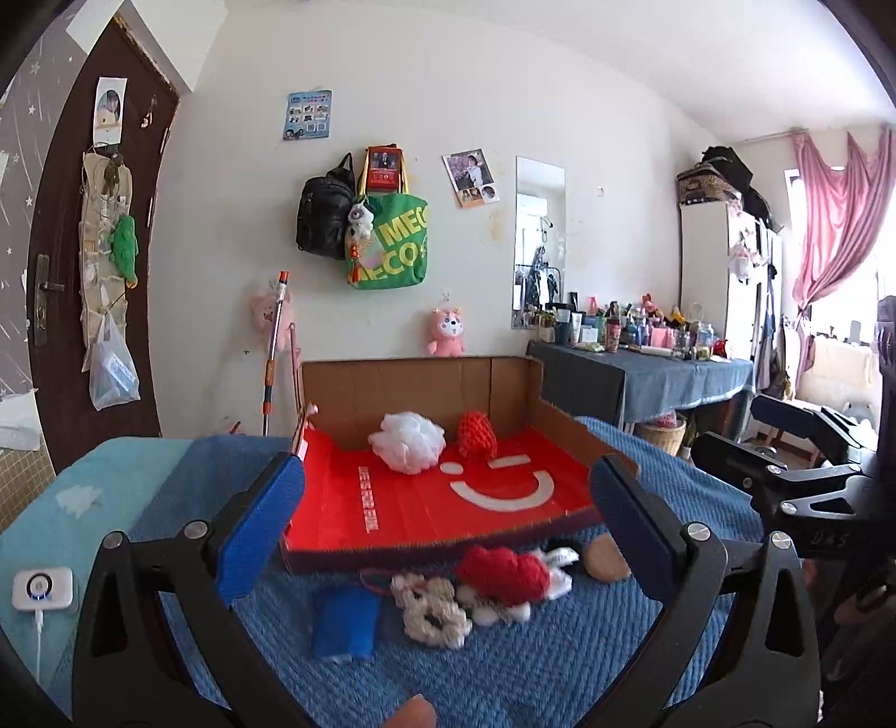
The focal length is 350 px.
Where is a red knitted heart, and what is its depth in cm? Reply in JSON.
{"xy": [514, 579], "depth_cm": 21.3}
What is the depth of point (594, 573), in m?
0.24
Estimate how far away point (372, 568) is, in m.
0.25
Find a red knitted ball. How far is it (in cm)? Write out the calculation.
Location: (477, 443)
Edges: (477, 411), (477, 461)
Apparent size = 461 − 411 = 50 px
Physical size ≈ 7.2 cm
Distance = focal length × physical size / apparent size = 350 × 7.2 / 50 = 50.4 cm
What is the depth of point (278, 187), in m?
1.22
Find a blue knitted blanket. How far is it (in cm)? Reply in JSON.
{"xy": [602, 623], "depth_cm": 18.9}
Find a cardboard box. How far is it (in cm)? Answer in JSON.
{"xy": [334, 529], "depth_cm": 29.8}
